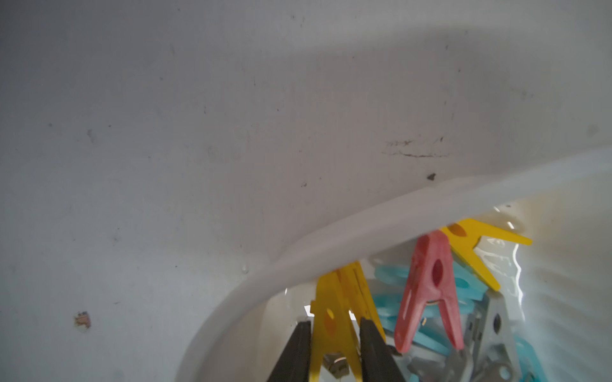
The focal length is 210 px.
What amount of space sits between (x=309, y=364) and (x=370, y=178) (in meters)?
0.080

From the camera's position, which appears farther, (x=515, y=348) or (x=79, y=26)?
(x=515, y=348)

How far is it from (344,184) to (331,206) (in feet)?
0.041

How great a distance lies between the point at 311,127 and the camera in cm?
10.6

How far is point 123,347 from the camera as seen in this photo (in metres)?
0.122

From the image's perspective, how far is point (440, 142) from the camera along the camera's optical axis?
0.355 ft

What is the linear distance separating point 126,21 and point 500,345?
249 millimetres

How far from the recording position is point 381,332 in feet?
0.362

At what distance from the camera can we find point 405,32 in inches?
3.94

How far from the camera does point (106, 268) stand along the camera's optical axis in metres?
0.114

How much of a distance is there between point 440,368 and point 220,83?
182 mm

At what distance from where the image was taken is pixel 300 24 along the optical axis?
0.099 meters

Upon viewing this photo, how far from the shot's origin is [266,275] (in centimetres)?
11.3

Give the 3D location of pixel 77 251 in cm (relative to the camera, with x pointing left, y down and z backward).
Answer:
(12.4, 2.8, -11.2)

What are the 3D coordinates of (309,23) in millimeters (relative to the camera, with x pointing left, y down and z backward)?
(2, -74, -99)

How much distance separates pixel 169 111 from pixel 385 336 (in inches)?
6.03

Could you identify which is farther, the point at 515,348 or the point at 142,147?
the point at 515,348

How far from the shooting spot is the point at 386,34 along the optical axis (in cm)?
10.0

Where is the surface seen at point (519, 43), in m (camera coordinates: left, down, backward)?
(-0.098, -0.068, -0.102)

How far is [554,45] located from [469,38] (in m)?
0.042
